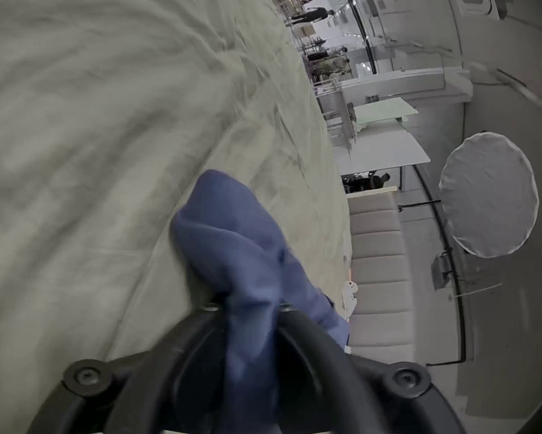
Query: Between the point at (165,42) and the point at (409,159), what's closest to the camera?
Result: The point at (165,42).
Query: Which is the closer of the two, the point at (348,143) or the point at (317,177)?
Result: The point at (317,177).
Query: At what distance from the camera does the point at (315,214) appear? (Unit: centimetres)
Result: Approximately 41.3 cm.
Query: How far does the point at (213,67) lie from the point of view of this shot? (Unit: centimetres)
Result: Approximately 14.0 cm.
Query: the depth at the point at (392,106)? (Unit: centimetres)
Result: Approximately 352.4 cm.
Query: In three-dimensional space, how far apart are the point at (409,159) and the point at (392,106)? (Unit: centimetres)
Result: Approximately 183.6 cm.
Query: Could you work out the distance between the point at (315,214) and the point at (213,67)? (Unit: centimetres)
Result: Approximately 32.8 cm.
